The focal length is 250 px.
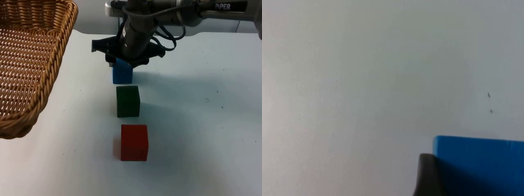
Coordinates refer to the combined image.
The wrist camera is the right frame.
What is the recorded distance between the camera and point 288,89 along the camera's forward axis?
188 mm

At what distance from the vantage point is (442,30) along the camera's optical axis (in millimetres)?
178

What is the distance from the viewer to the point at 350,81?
0.181 metres

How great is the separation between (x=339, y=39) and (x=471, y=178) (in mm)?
137

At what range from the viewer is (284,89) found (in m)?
0.188

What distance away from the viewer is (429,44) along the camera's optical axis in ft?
0.581

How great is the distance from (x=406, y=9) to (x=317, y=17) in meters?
0.069

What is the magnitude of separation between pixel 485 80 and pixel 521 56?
0.093 ft

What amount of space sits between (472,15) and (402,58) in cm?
5.7

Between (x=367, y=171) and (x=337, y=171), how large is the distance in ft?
0.066

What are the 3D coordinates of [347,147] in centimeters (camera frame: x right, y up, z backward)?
(-3.1, -2.9, -17.2)

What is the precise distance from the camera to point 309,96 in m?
0.184

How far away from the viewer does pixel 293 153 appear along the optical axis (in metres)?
0.177

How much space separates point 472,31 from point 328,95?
0.365 feet

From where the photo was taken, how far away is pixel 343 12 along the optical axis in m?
0.193

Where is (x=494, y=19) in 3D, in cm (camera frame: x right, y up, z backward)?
(7.0, 5.9, -17.3)

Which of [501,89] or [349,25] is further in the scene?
[349,25]

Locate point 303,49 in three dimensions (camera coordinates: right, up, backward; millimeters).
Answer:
(-68, 43, -192)

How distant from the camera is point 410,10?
0.184 metres

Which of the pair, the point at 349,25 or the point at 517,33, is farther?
the point at 349,25

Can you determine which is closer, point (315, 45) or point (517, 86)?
point (517, 86)
